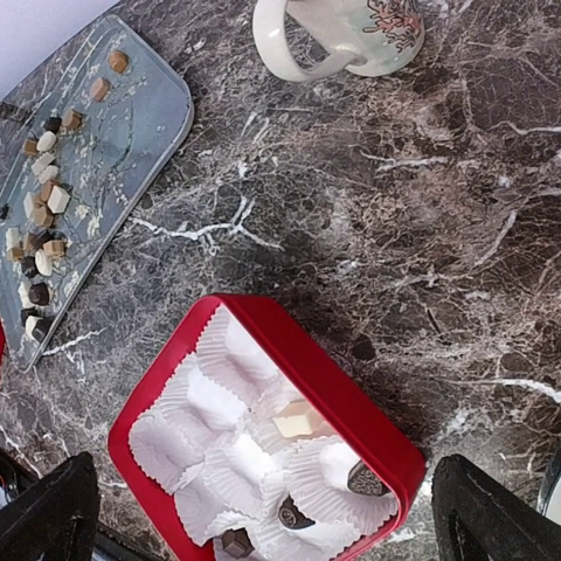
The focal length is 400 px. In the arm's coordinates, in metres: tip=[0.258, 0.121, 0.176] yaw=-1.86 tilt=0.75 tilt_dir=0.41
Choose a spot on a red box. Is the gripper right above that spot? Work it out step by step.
Red box: pixel (357, 420)
Spot straight below the gripper: (405, 386)
Error right in the image ~ -0.019 m
Error up in the image ~ -0.014 m
Image right, in the arm's axes = (cos(yaw), sin(yaw)) = (cos(-1.86), sin(-1.86)) = (-0.285, -0.958)
Image up, in the arm's axes = (-sin(yaw), cos(yaw)) = (0.958, -0.285)
Move = error right * image right + error up * image up = -0.019 * (-0.285, -0.958) + (-0.014) * (0.958, -0.285) = (-0.008, 0.022) m
Target = tip + move = (0.258, 0.121) + (-0.008, 0.022) = (0.250, 0.143) m
Distance to move = sqrt((-0.008)**2 + 0.022**2) = 0.023 m
Lined up (within 0.02 m)? 0.023 >= 0.02, so no
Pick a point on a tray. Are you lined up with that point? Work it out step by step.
Tray: pixel (109, 160)
Spot straight below the gripper: (405, 386)
Error right in the image ~ -0.299 m
Error up in the image ~ 0.218 m
Image right, in the arm's axes = (cos(yaw), sin(yaw)) = (cos(-1.86), sin(-1.86)) = (-0.285, -0.958)
Image up, in the arm's axes = (-sin(yaw), cos(yaw)) = (0.958, -0.285)
Move = error right * image right + error up * image up = -0.299 * (-0.285, -0.958) + 0.218 * (0.958, -0.285) = (0.294, 0.224) m
Target = tip + move = (0.258, 0.121) + (0.294, 0.224) = (0.552, 0.345) m
Distance to move = sqrt(0.294**2 + 0.224**2) = 0.370 m
Lined up (within 0.02 m)? 0.370 >= 0.02, so no
